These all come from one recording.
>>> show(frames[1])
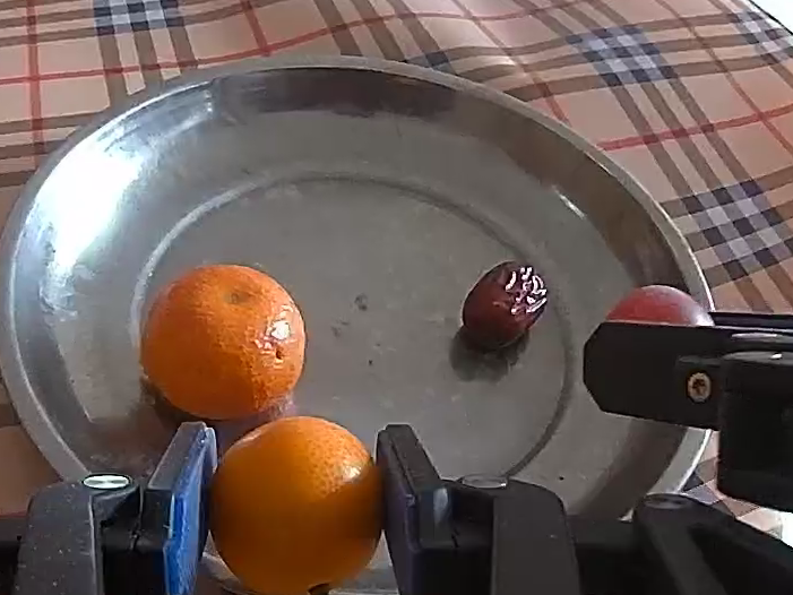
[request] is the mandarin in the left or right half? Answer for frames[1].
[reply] left
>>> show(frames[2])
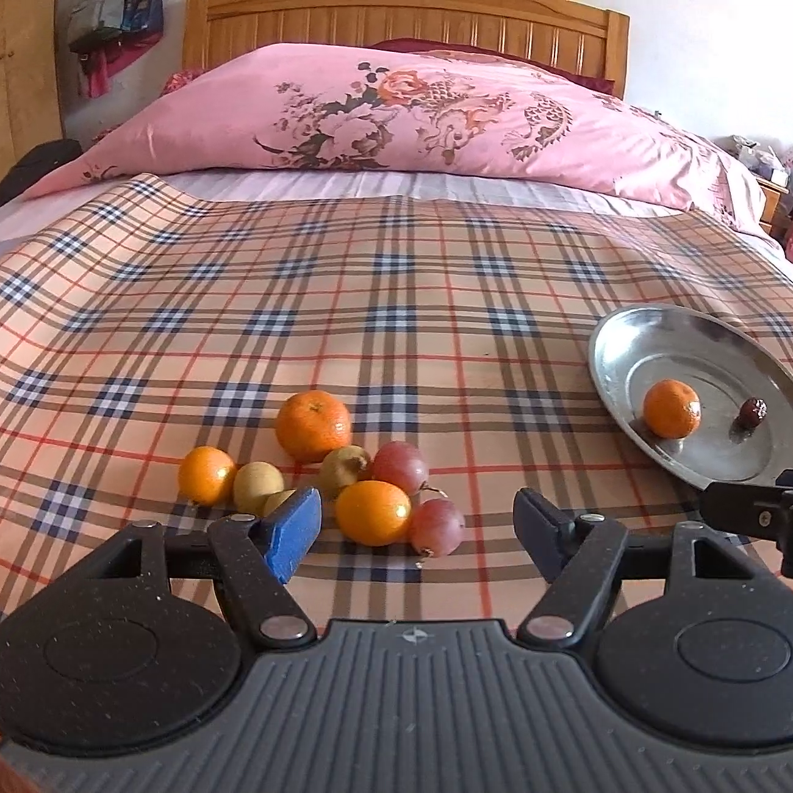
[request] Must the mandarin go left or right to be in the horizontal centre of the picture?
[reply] left
